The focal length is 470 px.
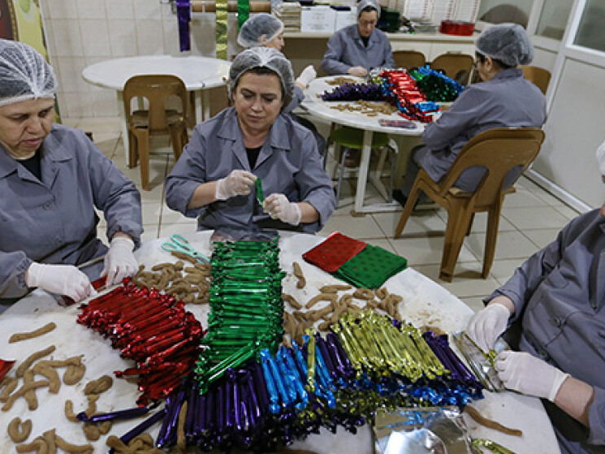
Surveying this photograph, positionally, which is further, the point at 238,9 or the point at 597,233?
the point at 238,9

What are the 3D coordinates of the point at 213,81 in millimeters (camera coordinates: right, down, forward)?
(-870, -1419, 4540)

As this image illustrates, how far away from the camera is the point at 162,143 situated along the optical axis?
5528 millimetres

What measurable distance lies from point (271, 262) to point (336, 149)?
3.63 m

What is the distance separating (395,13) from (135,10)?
313 cm

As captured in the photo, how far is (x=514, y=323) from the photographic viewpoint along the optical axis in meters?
1.70

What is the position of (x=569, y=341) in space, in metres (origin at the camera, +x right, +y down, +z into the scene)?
(0.79, 0.34, 1.41)

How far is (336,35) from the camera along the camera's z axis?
505 cm

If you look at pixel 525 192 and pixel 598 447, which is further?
pixel 525 192

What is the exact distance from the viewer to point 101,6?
5420mm

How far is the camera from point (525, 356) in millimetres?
1328

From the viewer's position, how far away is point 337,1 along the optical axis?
19.6 feet

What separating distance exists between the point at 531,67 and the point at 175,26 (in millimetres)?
4069

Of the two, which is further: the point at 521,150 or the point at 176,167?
the point at 521,150

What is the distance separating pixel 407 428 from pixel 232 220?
4.35ft

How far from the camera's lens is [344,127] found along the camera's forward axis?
4439 millimetres

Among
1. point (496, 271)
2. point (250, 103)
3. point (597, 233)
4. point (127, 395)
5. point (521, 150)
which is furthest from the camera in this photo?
point (496, 271)

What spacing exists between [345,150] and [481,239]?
1.44 meters

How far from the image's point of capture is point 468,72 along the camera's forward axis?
623cm

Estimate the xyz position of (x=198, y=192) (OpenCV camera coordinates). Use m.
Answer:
(-0.47, -0.15, 2.09)

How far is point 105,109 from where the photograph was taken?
600 cm

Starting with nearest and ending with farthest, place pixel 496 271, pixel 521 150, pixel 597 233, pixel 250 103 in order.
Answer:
1. pixel 597 233
2. pixel 250 103
3. pixel 521 150
4. pixel 496 271

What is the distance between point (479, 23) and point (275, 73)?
5449mm
